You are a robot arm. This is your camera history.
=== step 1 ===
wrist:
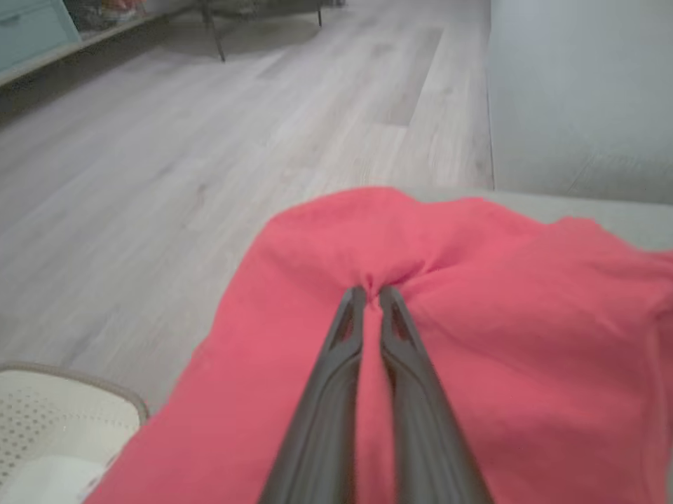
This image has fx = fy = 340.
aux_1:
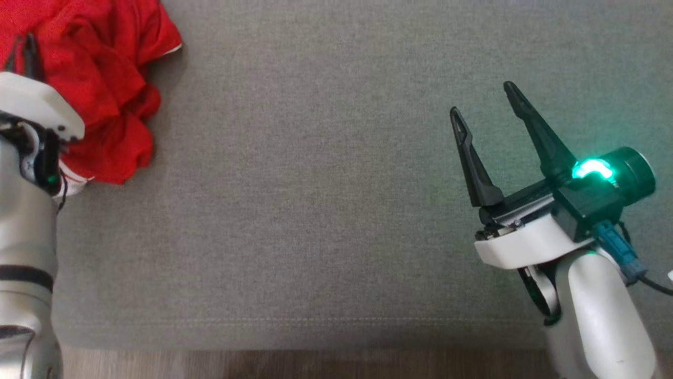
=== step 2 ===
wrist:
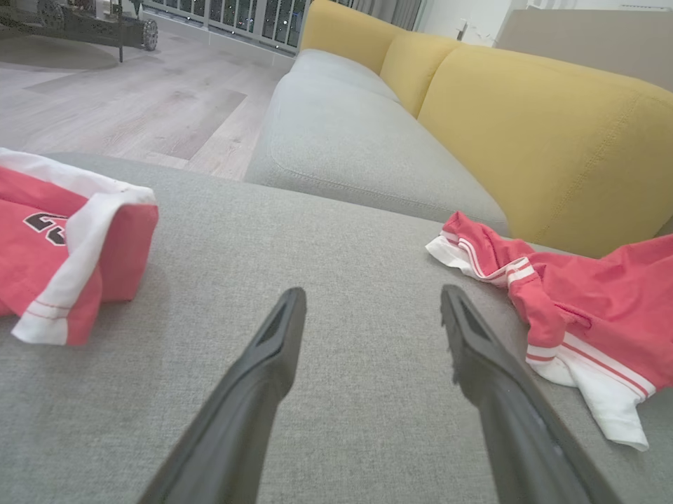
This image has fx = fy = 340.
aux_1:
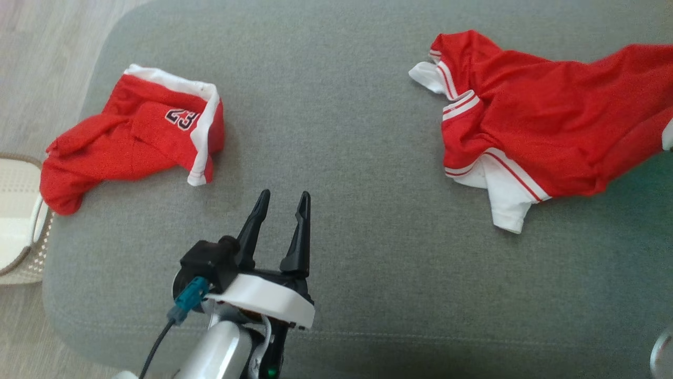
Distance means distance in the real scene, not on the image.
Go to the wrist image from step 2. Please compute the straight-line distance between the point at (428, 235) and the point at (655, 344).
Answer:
10.3 in
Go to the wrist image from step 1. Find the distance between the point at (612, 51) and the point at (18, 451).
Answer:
44.5 in
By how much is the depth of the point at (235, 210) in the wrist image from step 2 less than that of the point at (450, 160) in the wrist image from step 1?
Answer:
25.0 in
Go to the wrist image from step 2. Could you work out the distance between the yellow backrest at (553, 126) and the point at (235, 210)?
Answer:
28.6 in
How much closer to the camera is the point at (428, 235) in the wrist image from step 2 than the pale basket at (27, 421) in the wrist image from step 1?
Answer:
3.0 in
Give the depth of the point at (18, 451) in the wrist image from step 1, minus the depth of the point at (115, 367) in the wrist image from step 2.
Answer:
12.3 in
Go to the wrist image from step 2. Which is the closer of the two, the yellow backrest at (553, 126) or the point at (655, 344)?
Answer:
the point at (655, 344)
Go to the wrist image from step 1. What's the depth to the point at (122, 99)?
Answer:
59.2 in
